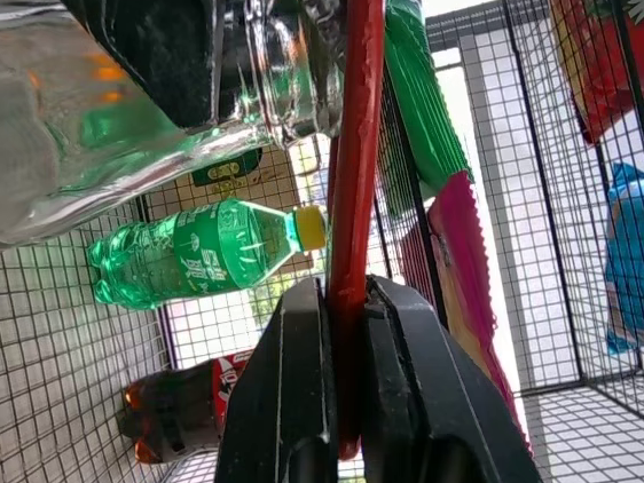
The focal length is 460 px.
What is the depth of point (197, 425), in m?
0.293
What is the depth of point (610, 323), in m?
0.375
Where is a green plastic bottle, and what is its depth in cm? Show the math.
Position in the image: (203, 252)
Endpoints: (199, 207), (216, 294)
Apparent span = sqrt((216 - 199)**2 + (294 - 207)**2) = 89 px
Real span ~ 5.7 cm
Distance = focal length * real span / apparent span = 460 * 5.7 / 89 = 29.5 cm
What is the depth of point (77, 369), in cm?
27.1
